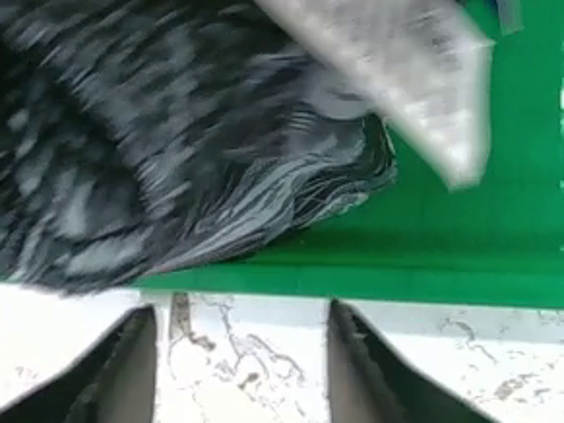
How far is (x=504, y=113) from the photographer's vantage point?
0.304 meters

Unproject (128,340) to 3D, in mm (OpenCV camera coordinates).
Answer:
(-24, 20, 118)

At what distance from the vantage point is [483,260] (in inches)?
10.60

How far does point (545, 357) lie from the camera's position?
0.292m

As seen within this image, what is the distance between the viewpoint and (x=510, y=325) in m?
0.299

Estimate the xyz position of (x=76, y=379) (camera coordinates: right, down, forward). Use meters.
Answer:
(-0.028, 0.023, 0.102)

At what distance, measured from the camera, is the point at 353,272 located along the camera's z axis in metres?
0.264

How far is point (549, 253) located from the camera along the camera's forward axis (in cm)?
29.2

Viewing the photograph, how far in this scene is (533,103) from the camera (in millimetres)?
300

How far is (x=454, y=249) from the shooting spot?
30.9 cm

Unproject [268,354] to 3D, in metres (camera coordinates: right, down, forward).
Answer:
(-0.006, 0.065, 0.345)

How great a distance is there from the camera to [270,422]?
1.121ft
